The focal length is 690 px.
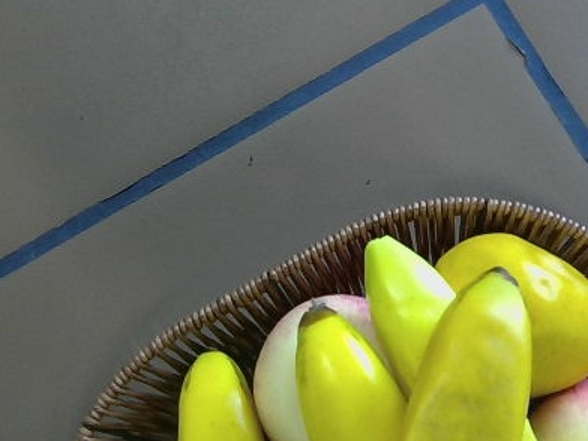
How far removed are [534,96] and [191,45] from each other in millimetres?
192

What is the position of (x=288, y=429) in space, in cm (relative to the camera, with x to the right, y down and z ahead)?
(-0.2, 8.6, 29.1)

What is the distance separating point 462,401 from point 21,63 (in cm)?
31.4

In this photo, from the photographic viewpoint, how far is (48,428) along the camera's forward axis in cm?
38.0

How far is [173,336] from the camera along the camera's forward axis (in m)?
0.328

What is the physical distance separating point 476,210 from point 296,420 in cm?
12.5

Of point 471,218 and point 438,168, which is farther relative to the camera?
point 438,168

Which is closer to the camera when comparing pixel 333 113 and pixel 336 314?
pixel 336 314

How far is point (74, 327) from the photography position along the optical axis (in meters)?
0.384

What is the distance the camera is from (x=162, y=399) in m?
0.348

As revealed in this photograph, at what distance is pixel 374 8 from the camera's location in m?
0.379

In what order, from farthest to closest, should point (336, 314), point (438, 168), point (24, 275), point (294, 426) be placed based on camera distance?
point (24, 275) > point (438, 168) > point (294, 426) > point (336, 314)

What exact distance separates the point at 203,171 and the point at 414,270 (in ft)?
0.516

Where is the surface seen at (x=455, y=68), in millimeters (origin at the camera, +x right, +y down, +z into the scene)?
(88, -83, 370)

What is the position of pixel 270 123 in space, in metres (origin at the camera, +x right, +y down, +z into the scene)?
(-0.013, -0.053, 0.381)

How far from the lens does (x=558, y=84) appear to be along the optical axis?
0.363 meters

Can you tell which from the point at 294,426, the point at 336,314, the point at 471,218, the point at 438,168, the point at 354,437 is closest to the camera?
the point at 354,437

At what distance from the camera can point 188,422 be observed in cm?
30.2

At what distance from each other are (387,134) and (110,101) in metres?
0.157

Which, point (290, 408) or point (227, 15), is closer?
point (290, 408)

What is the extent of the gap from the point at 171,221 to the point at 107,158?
0.052m

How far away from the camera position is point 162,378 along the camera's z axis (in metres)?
0.342

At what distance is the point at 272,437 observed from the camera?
30.0 centimetres
